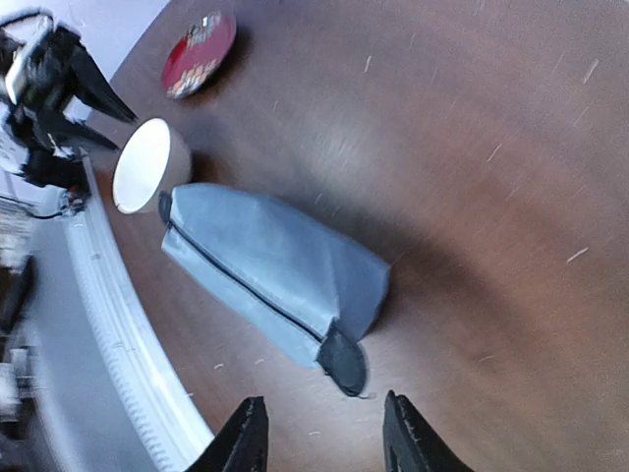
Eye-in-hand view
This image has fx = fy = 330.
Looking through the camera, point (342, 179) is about 298 millimeters away.
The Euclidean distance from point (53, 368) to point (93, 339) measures 263 millimeters.
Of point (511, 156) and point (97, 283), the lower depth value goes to point (511, 156).
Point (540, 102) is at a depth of 226 millimeters.
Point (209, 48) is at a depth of 429 millimeters.
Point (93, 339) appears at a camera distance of 455 millimeters.
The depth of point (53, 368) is 540 millimeters.
